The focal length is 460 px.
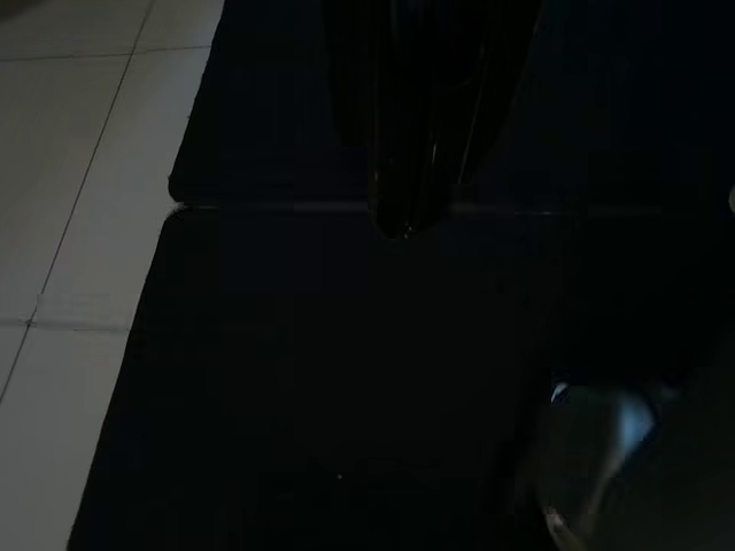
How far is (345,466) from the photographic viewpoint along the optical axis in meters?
0.550

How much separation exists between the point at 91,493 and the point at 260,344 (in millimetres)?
294

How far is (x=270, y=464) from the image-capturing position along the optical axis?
56.6 centimetres

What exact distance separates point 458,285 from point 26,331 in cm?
75.7

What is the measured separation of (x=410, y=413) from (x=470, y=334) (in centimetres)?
12.4

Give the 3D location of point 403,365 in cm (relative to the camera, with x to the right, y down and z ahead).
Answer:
(4.5, 10.5, 57.9)

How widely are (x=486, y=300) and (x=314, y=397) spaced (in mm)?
255

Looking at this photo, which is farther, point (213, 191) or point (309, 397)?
point (213, 191)

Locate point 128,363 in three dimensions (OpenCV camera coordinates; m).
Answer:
(-0.354, 0.118, 0.666)

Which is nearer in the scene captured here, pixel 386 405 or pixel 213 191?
pixel 386 405

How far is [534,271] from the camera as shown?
23.22 inches

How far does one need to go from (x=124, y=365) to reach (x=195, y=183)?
0.313 meters

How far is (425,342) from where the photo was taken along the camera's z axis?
585 mm

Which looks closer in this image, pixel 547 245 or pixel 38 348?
pixel 547 245

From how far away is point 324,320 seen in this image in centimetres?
62.1

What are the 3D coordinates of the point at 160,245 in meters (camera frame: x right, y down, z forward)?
(-0.336, -0.062, 0.733)

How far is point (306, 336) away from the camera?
2.023ft

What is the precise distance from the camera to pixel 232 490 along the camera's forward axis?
564 millimetres

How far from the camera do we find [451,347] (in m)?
0.576

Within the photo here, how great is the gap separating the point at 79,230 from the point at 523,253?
2.619 ft

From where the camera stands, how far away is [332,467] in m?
0.552
